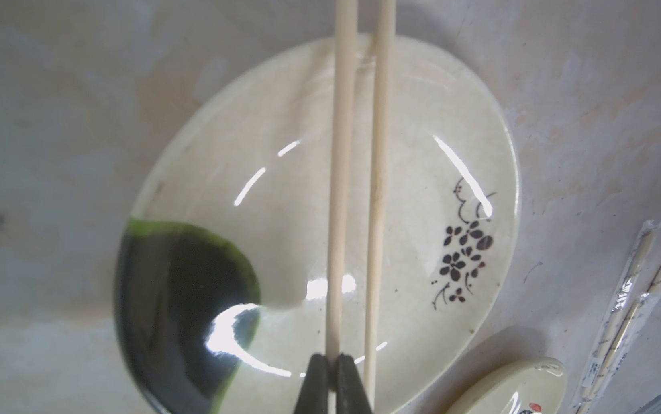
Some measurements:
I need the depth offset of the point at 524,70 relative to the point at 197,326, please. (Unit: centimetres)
2.7
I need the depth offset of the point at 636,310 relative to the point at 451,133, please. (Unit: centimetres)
16.3
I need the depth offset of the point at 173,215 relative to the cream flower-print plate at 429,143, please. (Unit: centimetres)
-3.1
